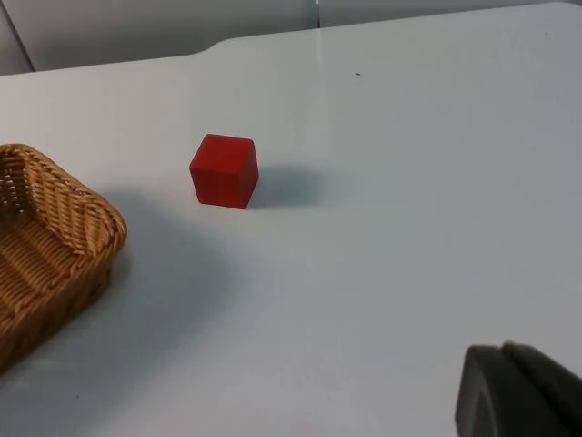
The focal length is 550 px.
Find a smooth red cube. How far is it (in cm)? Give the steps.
Pixel: (223, 166)
Opposite edges: (219, 204), (228, 137)
Apparent size = sqrt((228 - 219)^2 + (204 - 137)^2) = 68 px
True size ≈ 6.5 cm
Distance from the camera = focal length * true size / apparent size = 550 * 6.5 / 68 = 52.6 cm
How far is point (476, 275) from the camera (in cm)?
46.9
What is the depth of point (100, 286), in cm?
46.6
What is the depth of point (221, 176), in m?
0.504
